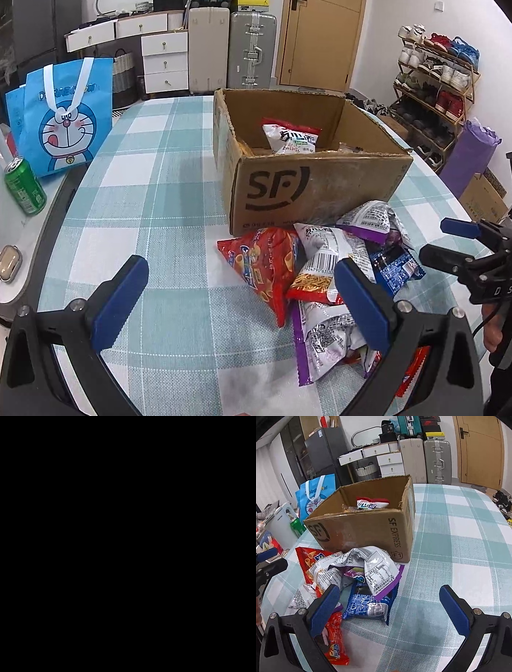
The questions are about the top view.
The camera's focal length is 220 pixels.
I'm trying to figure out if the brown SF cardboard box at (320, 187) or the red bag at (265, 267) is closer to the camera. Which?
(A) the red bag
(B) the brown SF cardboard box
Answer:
A
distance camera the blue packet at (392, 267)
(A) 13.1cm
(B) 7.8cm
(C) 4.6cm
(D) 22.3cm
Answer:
D
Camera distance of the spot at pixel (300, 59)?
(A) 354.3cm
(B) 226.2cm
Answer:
B
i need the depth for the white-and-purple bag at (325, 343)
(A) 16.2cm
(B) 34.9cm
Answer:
A
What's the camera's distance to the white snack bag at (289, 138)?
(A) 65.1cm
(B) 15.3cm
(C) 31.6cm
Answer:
C
